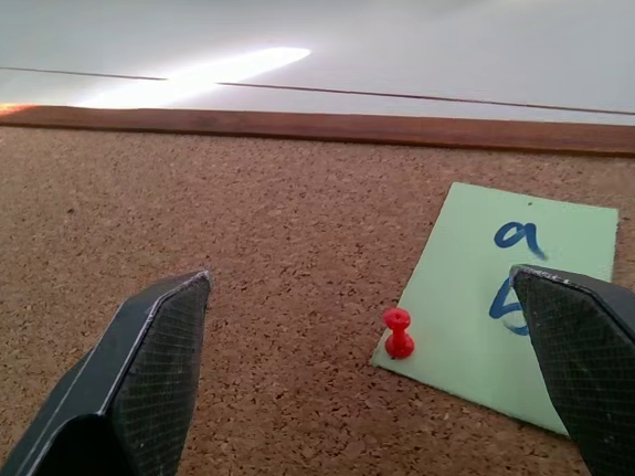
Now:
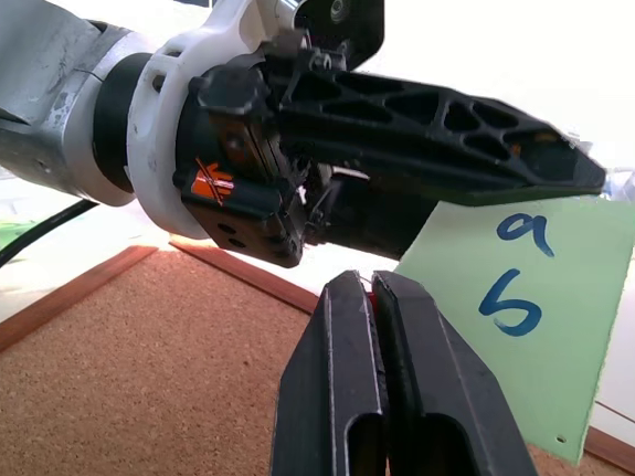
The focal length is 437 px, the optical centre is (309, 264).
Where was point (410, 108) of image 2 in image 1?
out of view
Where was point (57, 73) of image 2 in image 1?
out of view
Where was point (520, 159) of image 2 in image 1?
moved
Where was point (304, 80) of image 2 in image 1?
moved
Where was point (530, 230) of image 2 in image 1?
moved
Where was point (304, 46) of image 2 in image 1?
out of view
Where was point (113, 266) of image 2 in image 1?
out of view
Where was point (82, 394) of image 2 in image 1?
out of view
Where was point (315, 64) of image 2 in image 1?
moved
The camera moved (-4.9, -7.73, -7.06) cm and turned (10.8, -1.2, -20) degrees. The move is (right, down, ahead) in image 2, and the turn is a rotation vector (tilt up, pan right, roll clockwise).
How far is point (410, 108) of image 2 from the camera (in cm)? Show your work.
In image 1: out of view, so can't triangulate
Depth by eye ≈ 10.6 cm
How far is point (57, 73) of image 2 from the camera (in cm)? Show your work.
In image 1: out of view, so can't triangulate
Depth by eye ≈ 13.0 cm
